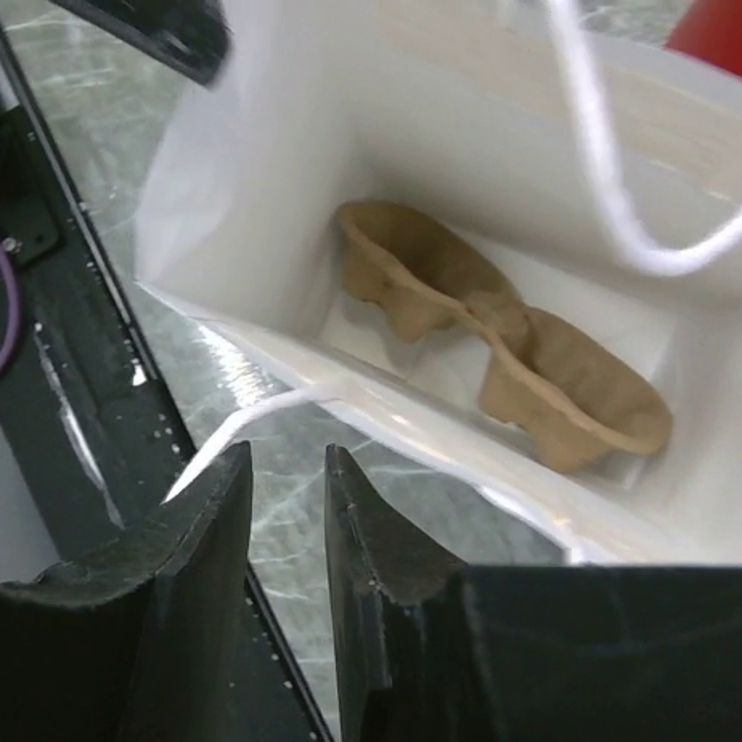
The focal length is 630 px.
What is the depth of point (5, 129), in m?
0.474
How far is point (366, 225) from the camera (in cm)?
38.9
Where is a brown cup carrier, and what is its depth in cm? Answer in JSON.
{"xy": [561, 394], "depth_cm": 32.9}
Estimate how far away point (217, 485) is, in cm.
11.7
